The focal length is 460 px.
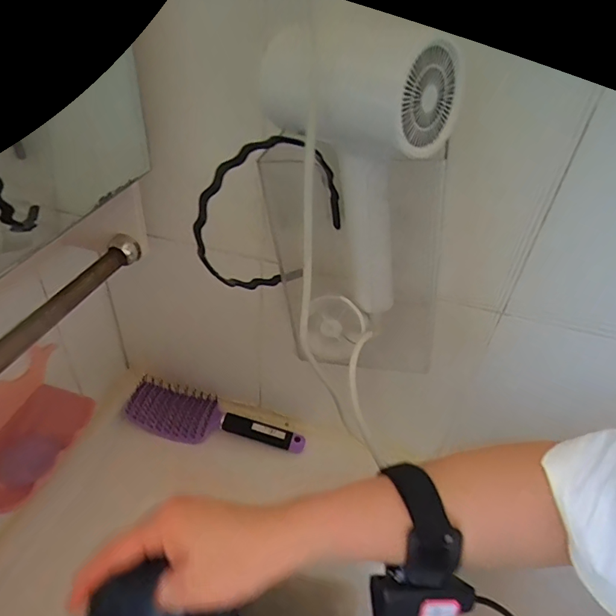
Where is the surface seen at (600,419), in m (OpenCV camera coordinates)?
(0.328, 0.125, 0.511)

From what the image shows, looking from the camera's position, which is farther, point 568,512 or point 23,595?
point 23,595

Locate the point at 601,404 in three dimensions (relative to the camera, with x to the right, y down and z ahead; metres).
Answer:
(0.322, 0.106, 0.499)

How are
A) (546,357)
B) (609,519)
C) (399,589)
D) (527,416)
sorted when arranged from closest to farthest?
(609,519), (399,589), (546,357), (527,416)

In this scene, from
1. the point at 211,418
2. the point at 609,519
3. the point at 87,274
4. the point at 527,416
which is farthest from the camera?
the point at 211,418

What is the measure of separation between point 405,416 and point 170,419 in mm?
315

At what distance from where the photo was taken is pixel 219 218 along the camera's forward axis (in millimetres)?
485

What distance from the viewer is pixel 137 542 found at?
29.0 centimetres

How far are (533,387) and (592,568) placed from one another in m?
0.264

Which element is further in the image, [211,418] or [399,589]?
[211,418]

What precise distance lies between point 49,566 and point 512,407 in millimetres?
599

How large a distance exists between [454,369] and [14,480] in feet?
1.555

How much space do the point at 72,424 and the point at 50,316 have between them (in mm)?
162

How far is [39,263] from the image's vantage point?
18.62 inches

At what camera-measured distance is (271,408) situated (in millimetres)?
655

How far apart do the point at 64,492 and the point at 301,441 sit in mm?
312

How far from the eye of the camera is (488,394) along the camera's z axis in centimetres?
54.7

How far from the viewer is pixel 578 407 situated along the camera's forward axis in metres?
0.512

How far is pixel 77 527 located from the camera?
0.597m

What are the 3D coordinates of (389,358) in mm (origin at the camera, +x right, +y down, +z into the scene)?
(101, 63, 566)

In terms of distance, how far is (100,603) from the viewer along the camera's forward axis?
0.943ft

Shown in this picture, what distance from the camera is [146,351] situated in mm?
648

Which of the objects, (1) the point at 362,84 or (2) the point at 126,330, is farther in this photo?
(2) the point at 126,330
